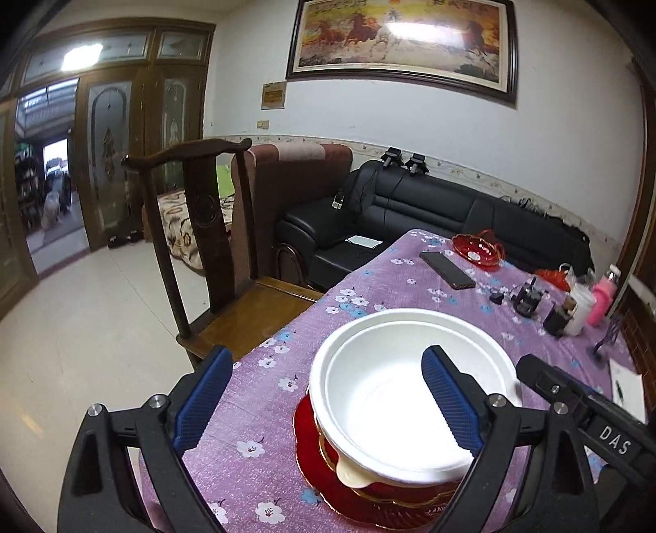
distance camera the point at (488, 91)
[mm] Return JSON.
Answer: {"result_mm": 1077}
please estimate depth for the black sofa at (431, 217)
[mm] Return JSON.
Answer: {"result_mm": 1441}
How much distance separates the camera from the wooden chair at (213, 262), in mm? Return JSON.
Answer: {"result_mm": 686}
From this vantage point, how far off is the point at (296, 143), in mm? Return JSON.
Answer: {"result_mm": 1339}
From the point at (160, 347), how far is the wooden chair at (213, 262), in mm? Return JSON.
Answer: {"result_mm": 841}
